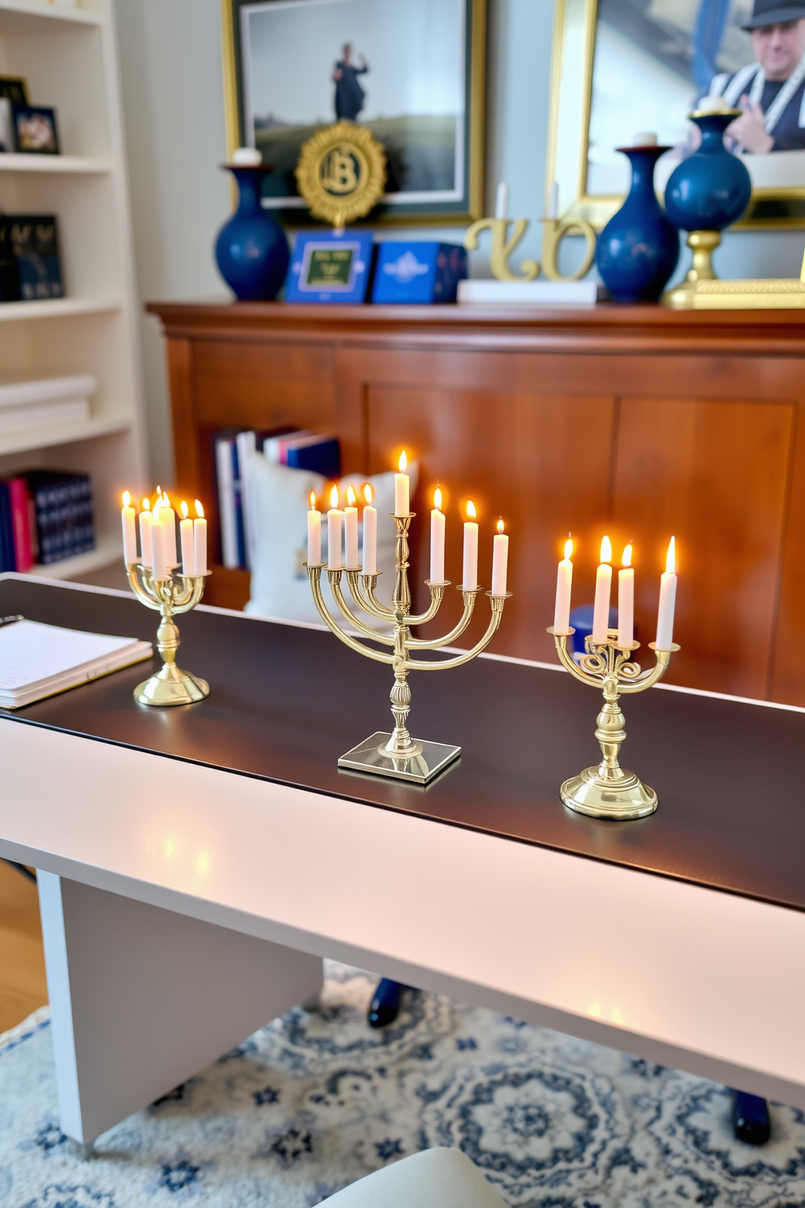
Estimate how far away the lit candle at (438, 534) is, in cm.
122.0
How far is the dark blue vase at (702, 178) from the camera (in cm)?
226.4
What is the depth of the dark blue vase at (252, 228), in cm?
287.1
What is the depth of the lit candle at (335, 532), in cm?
123.6
